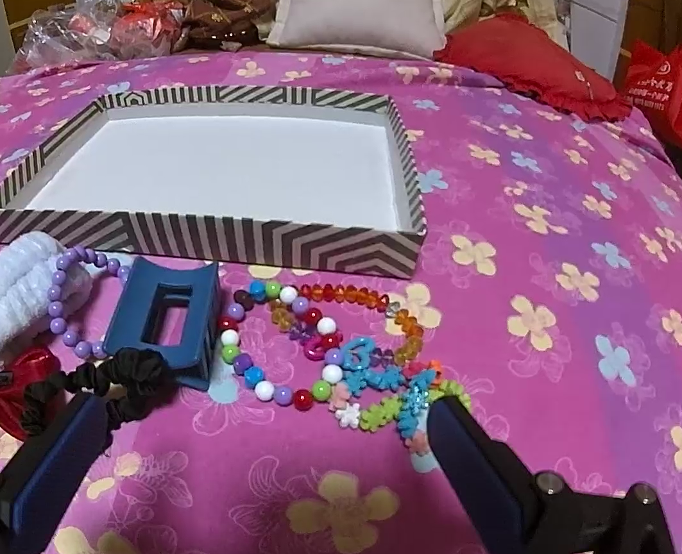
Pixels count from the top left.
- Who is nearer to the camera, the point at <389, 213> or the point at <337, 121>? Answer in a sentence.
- Of the point at <389, 213> and the point at <337, 121>, nearest the camera position is the point at <389, 213>.
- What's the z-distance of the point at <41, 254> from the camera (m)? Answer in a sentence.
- From the viewpoint of this photo, the point at <41, 254> is 0.173 metres away.
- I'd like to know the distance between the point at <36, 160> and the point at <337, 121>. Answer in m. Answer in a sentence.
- The straight-line distance between the point at <36, 160> and the point at <337, 121> is 0.306 metres.
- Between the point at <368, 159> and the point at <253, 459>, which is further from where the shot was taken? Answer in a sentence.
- From the camera's viewpoint, the farther of the point at <253, 459> and the point at <368, 159> is the point at <368, 159>.
